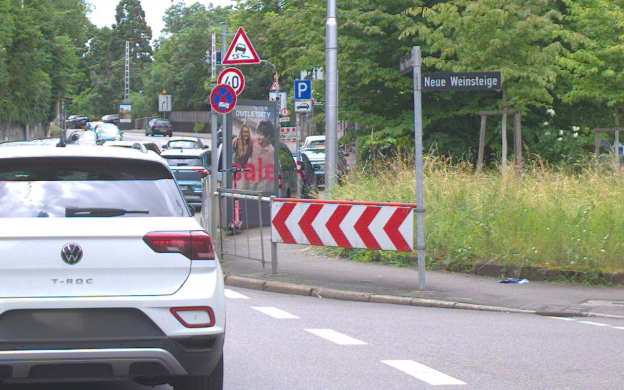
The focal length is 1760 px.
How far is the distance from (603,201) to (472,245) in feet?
10.3

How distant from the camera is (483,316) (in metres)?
18.2

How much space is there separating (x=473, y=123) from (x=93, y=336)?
102 ft

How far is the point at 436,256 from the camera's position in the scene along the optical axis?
2263 centimetres

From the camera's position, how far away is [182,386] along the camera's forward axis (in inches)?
350

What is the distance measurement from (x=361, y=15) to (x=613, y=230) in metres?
16.5

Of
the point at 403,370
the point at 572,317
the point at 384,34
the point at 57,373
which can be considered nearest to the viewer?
the point at 57,373

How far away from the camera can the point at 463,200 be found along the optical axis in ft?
76.9

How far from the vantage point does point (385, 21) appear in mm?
37547

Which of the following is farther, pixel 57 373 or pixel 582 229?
pixel 582 229

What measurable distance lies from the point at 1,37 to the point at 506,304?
187 feet

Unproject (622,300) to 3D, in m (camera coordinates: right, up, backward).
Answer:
(3.45, -1.17, -19.65)

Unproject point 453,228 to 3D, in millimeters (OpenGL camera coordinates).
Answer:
(1829, -437, -22824)

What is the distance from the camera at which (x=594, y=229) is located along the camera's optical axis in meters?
21.8

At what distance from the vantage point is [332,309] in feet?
60.2

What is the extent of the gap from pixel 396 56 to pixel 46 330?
30705 millimetres

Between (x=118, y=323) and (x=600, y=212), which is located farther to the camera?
(x=600, y=212)

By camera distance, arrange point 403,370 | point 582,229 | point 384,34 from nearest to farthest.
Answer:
point 403,370, point 582,229, point 384,34

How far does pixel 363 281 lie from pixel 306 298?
1087 mm

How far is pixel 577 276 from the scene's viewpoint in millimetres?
21180

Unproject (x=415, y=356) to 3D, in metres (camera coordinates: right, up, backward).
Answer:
(0.78, -1.21, -13.32)

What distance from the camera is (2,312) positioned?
8.73 m
